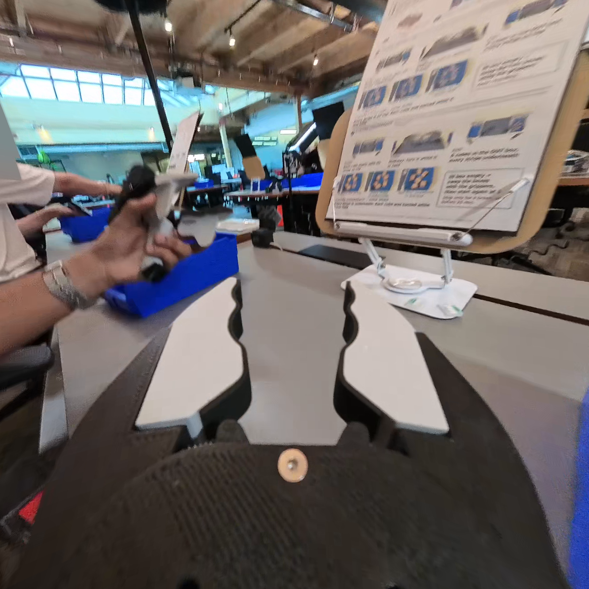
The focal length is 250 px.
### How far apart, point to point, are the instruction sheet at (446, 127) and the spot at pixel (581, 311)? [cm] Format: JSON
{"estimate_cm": 35}

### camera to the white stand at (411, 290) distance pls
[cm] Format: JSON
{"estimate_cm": 48}

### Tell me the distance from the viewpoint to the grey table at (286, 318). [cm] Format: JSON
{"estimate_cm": 45}

